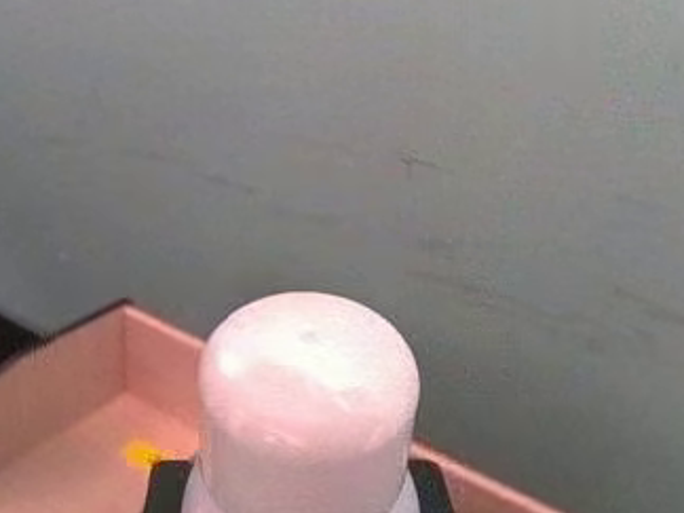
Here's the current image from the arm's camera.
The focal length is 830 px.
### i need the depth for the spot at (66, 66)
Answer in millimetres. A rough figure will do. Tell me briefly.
About 519 millimeters from the camera.

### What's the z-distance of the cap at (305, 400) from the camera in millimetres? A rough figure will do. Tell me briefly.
The depth is 115 millimeters.

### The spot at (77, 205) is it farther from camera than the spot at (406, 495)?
yes

